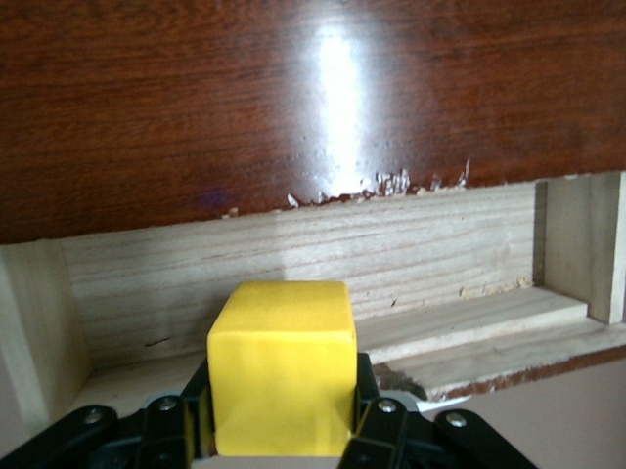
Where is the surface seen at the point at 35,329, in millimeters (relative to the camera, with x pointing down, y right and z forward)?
(42, -127, 169)

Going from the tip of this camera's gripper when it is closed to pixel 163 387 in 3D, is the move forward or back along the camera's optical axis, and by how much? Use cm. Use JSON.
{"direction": "forward", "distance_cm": 3.4}

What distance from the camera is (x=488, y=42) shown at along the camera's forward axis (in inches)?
5.62

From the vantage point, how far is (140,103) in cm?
12.1

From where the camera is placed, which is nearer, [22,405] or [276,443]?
[276,443]

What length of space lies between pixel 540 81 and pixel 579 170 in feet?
0.137

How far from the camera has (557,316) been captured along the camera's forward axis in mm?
235

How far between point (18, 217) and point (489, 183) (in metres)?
0.169

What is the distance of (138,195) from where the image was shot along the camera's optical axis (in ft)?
0.410

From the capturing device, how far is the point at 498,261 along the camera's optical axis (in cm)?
26.3

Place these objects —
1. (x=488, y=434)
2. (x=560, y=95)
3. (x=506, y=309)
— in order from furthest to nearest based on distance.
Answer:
1. (x=506, y=309)
2. (x=560, y=95)
3. (x=488, y=434)

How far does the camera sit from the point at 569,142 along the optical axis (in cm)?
15.6

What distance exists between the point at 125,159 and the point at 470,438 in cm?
13.2

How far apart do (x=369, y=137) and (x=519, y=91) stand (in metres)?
0.066

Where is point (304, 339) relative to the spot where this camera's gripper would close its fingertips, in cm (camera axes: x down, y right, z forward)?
(-2.5, 0.7, -3.6)

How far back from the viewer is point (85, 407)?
4.37 inches

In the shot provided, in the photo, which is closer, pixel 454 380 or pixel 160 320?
pixel 454 380

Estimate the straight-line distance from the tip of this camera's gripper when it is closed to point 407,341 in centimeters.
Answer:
8.5

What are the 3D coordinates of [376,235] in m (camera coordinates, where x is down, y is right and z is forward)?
(0.000, 0.039, 0.241)

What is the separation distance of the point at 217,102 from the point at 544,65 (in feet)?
0.420

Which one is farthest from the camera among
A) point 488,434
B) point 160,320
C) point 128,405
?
point 160,320

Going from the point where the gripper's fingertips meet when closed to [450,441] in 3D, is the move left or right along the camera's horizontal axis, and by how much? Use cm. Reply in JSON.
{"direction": "right", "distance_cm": 4.6}

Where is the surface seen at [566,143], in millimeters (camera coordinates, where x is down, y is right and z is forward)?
(-39, 105, 156)

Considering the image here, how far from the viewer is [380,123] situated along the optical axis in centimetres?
13.8

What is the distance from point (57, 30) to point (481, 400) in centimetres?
42.9

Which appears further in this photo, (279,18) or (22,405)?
(22,405)

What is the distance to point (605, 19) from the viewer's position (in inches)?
5.98
